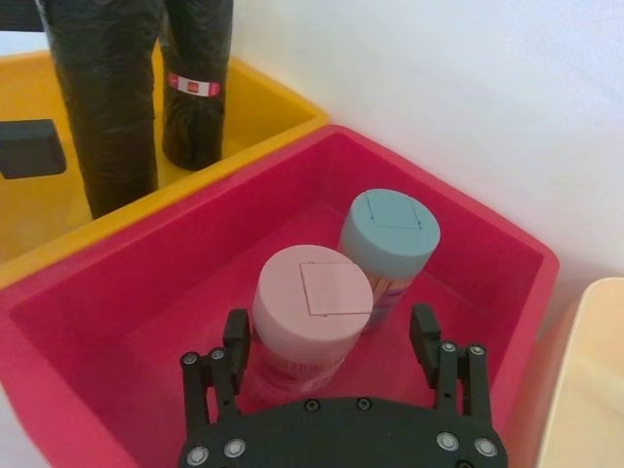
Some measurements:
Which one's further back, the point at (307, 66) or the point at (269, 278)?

point at (307, 66)

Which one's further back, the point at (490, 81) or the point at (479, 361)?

point at (490, 81)

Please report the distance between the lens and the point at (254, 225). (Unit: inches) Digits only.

10.0

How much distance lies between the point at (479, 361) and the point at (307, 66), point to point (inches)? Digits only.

9.6

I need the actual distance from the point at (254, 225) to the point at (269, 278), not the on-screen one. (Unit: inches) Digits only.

4.4

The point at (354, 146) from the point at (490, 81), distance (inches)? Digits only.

3.7

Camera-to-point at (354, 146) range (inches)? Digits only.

10.6

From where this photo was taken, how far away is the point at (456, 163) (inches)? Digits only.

10.3

